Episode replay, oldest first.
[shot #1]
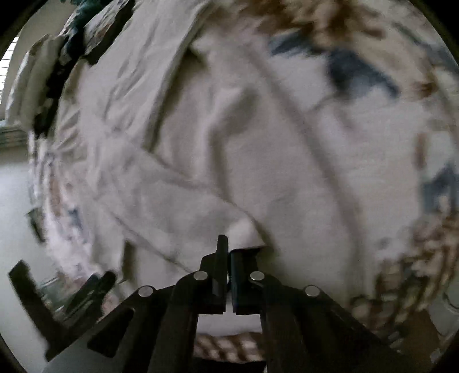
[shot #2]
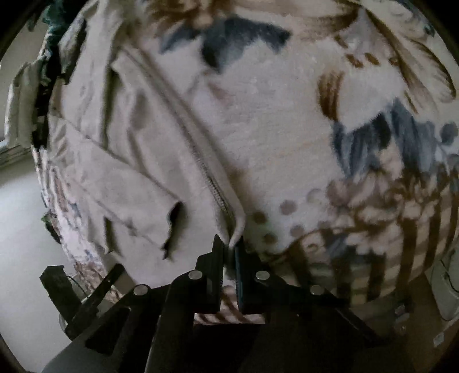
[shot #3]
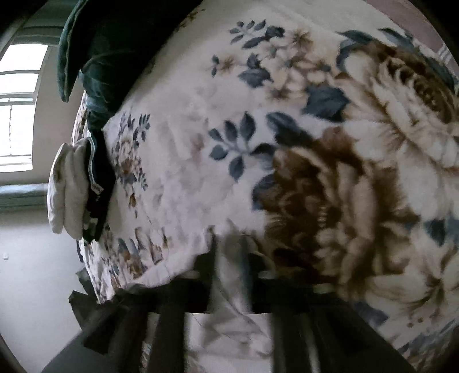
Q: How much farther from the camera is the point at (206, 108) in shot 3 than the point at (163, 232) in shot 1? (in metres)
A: 0.041 metres
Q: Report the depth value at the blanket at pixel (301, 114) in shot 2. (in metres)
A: 0.090 metres
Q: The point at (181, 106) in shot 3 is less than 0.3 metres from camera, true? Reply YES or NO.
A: YES
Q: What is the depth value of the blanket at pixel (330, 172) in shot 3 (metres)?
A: 0.138 metres
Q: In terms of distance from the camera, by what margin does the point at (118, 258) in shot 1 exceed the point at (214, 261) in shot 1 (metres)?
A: 0.110 metres
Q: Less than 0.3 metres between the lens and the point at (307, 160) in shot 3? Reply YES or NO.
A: YES
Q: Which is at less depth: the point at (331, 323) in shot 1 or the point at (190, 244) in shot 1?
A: the point at (331, 323) in shot 1
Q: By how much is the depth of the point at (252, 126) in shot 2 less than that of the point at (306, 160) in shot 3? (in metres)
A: 0.047 metres
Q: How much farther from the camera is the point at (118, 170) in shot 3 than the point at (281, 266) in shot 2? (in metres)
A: 0.254 metres
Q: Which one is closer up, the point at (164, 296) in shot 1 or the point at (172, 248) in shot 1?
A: the point at (164, 296) in shot 1
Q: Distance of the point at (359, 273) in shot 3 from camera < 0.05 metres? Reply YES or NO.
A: NO
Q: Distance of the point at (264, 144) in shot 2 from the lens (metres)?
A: 0.104 metres
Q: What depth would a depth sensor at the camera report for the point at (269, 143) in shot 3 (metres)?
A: 0.170 metres
